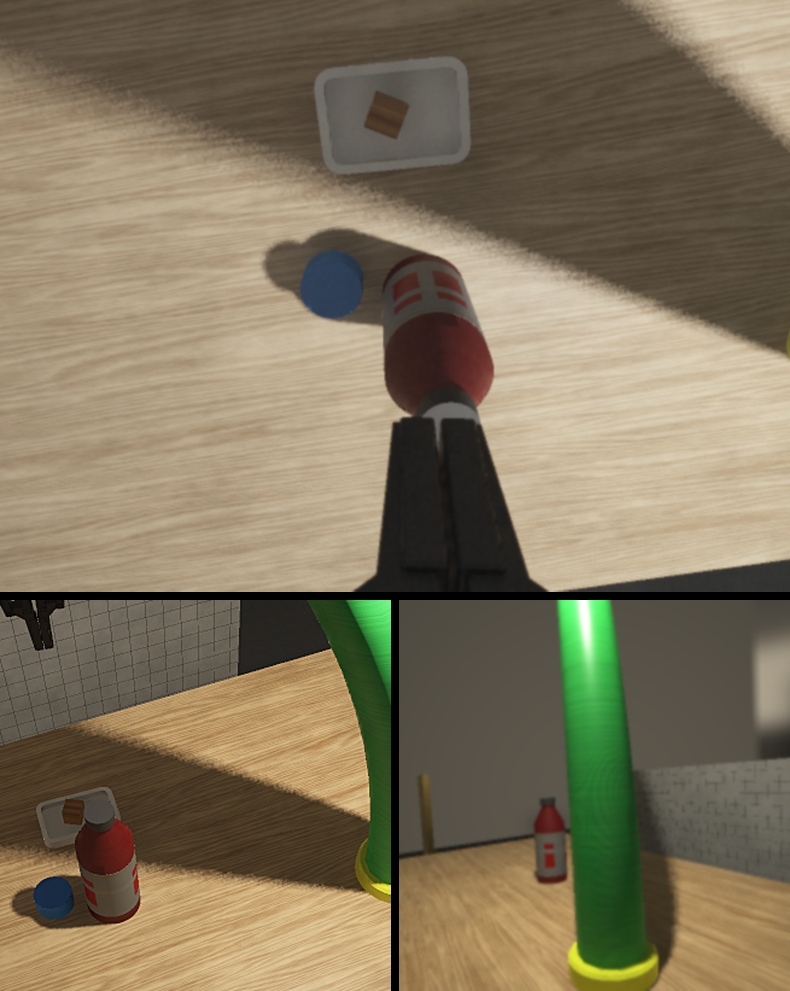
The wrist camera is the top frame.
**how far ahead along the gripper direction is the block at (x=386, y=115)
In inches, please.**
10.7 inches

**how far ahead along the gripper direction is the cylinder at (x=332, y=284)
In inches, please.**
10.7 inches

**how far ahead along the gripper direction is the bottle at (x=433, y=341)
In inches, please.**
6.9 inches

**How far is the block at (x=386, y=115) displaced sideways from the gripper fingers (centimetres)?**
Left by 1.4 centimetres

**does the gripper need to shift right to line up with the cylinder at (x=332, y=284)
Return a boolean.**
False

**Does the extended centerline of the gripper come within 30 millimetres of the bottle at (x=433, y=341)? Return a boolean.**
False

